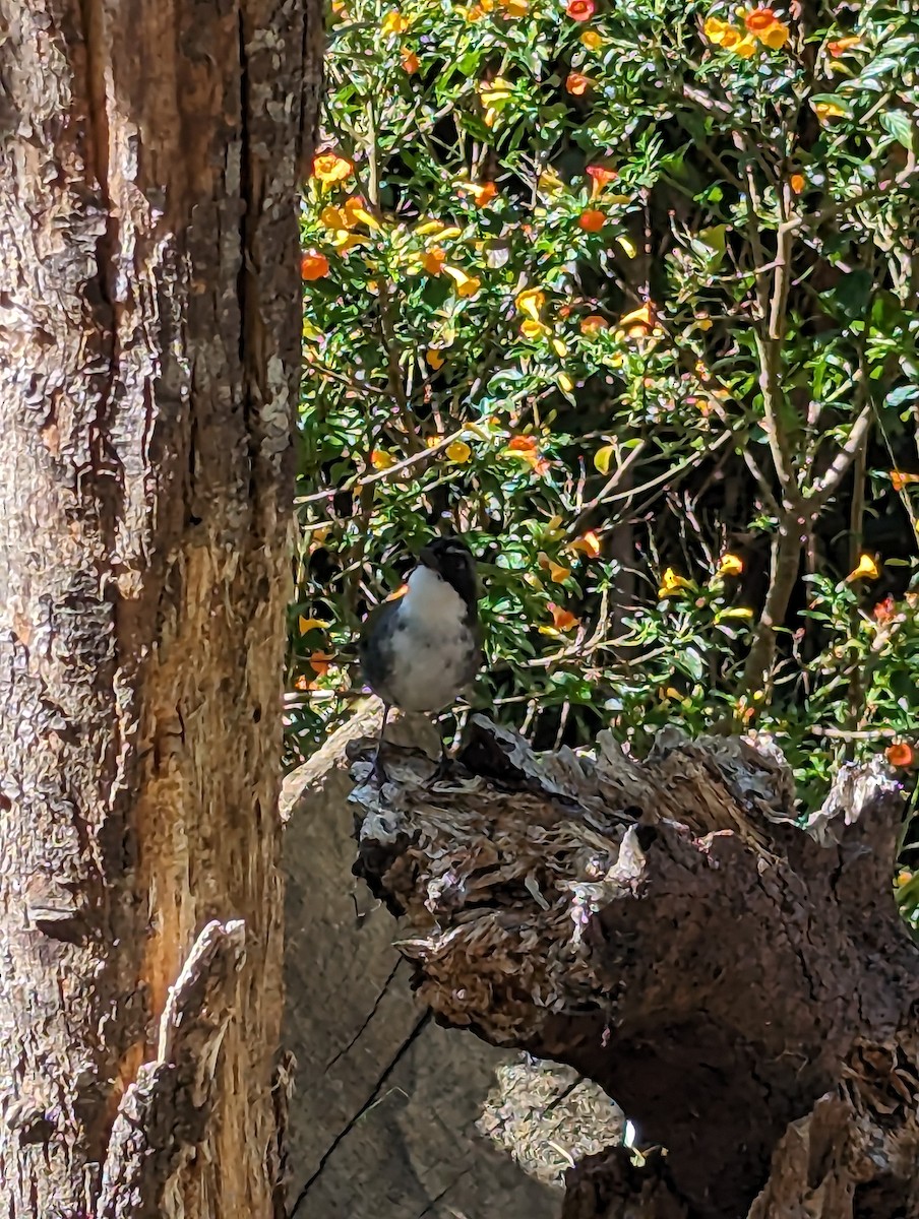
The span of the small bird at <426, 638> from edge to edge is 6.4 cm.
